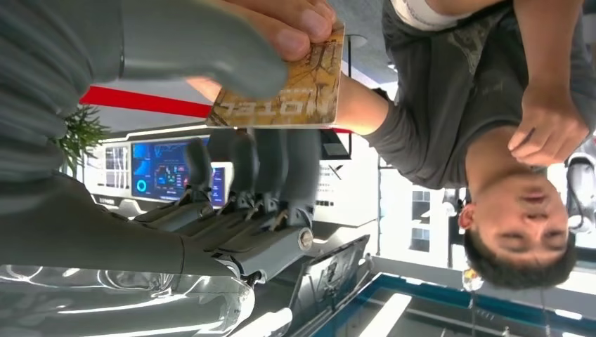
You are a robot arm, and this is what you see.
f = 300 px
**Question:** What's the distance to pixel (449, 121) from the camera position?
A) 0.58 m B) 1.12 m
**Answer:** A

**Question:** Work out how far pixel (465, 71) is from the camera's viewpoint.
A) 0.26 m B) 0.57 m C) 0.12 m D) 0.06 m
**Answer:** B

**Question:** Estimate how far from the lens pixel (462, 78) is.
A) 0.17 m B) 1.03 m C) 0.57 m D) 0.31 m
**Answer:** C

**Question:** From pixel (449, 121), how far is pixel (462, 78)?
A) 0.08 m B) 0.16 m C) 0.02 m D) 0.04 m
**Answer:** A

